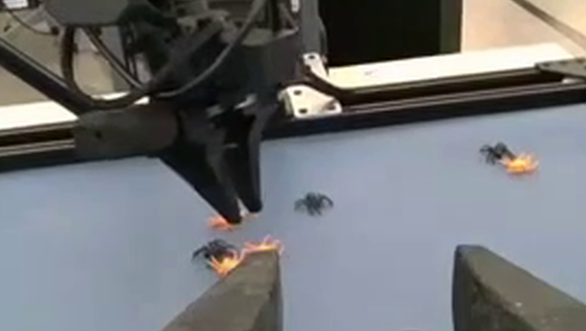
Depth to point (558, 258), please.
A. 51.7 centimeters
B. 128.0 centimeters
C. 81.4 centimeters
A.
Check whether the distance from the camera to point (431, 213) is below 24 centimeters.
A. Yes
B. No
B.
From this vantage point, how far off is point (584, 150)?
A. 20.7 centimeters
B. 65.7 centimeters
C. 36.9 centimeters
B.
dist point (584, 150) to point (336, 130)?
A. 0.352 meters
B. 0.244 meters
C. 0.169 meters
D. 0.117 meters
B.
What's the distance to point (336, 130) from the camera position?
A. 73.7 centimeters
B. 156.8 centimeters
A.
